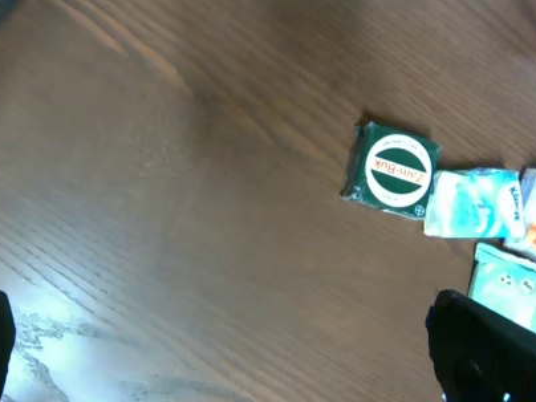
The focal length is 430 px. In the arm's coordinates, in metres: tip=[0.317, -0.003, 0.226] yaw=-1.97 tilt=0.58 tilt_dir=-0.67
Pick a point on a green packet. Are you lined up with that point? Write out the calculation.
Green packet: pixel (392, 165)
Going straight down, the gripper lands at: (161, 239)
Gap right in the picture ≈ 0.173 m
Gap up in the picture ≈ 0.059 m
Picture right, in the arm's axes = (cos(yaw), sin(yaw)) = (cos(-1.97), sin(-1.97)) = (-0.389, -0.921)
Picture up, in the arm's axes = (-sin(yaw), cos(yaw)) = (0.921, -0.389)
Move = gap right * picture right + gap up * picture up = 0.173 * (-0.389, -0.921) + 0.059 * (0.921, -0.389) = (-0.013, -0.182) m
New position = tip + move = (0.317, -0.003) + (-0.013, -0.182) = (0.304, -0.185) m
Length of the move = sqrt((-0.013)^2 + (-0.182)^2) = 0.182 m
Lined up (within 0.02 m)? 0.182 >= 0.02, so no
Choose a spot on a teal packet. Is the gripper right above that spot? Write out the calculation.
Teal packet: pixel (515, 288)
Going straight down, the gripper lands at: (161, 239)
Gap right in the picture ≈ 0.284 m
Gap up in the picture ≈ -0.038 m
Picture right, in the arm's axes = (cos(yaw), sin(yaw)) = (cos(-1.97), sin(-1.97)) = (-0.389, -0.921)
Picture up, in the arm's axes = (-sin(yaw), cos(yaw)) = (0.921, -0.389)
Move = gap right * picture right + gap up * picture up = 0.284 * (-0.389, -0.921) + (-0.038) * (0.921, -0.389) = (-0.145, -0.247) m
New position = tip + move = (0.317, -0.003) + (-0.145, -0.247) = (0.172, -0.250) m
Length of the move = sqrt((-0.145)^2 + (-0.247)^2) = 0.286 m
Lined up (within 0.02 m)? 0.286 >= 0.02, so no
